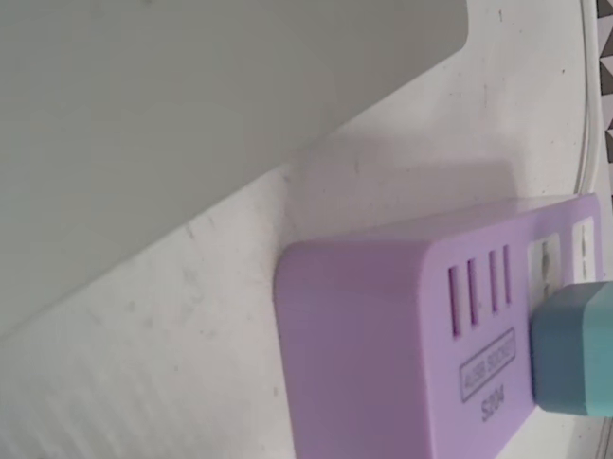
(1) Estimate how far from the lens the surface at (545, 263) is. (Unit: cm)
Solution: 17 centimeters
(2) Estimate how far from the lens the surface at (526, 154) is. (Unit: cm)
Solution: 27 centimeters
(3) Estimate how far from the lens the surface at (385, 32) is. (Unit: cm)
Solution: 14 centimeters
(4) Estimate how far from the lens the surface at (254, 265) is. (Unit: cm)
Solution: 12 centimeters
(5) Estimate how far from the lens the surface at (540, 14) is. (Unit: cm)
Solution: 29 centimeters
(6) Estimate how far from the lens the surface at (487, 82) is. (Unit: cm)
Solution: 22 centimeters
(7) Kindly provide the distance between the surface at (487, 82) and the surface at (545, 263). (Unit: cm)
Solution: 8 centimeters
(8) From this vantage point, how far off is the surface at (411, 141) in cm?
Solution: 17 centimeters
